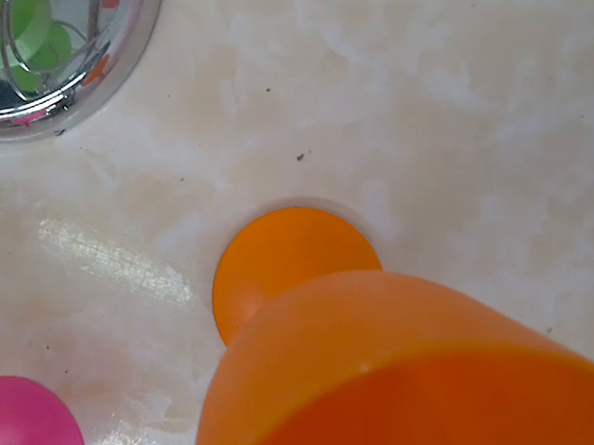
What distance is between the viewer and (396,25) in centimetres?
24.8

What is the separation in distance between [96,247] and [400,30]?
162 mm

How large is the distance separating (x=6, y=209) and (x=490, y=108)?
22.0 centimetres

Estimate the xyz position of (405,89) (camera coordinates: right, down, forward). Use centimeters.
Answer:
(4.3, -5.4, 25.0)

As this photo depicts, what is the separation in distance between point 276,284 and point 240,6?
11.7 cm

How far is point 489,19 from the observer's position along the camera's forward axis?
0.827 feet

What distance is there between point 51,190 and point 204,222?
7.4 centimetres

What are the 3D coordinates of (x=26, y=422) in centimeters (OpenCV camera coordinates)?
(-12.9, 8.9, 23.7)

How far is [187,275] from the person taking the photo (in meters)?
0.243

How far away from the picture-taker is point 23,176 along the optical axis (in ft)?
0.768

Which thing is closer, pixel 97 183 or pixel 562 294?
pixel 97 183

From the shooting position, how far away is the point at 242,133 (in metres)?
0.243

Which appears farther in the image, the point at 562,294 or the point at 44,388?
the point at 562,294

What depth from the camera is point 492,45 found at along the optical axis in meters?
0.252

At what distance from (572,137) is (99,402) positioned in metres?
0.233

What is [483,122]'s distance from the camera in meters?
0.253

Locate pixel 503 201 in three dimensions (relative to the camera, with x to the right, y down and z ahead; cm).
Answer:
(8.3, -0.9, 25.5)

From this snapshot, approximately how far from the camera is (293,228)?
0.246 meters

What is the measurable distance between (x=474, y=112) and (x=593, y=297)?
0.286ft

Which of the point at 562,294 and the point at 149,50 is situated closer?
the point at 149,50

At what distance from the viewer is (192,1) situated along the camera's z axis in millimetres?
239
